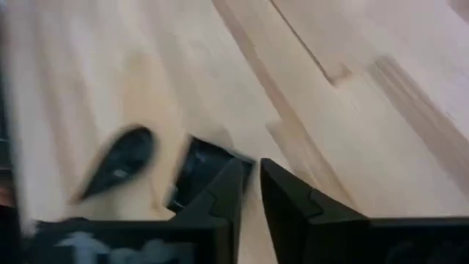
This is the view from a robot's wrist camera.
**how far is the teardrop plate located at 118,162 off the gripper centerline, left or right? Answer in cm. Roughly is fine.**
Left 12 centimeters

**Is 5 centimeters more than the distance from the fingertips to the square plate located at 196,162?**
No

**How far must the end effector move forward until its tips are level with the teardrop plate located at 118,162? Answer in cm. Roughly is fine.**
Approximately 11 centimeters

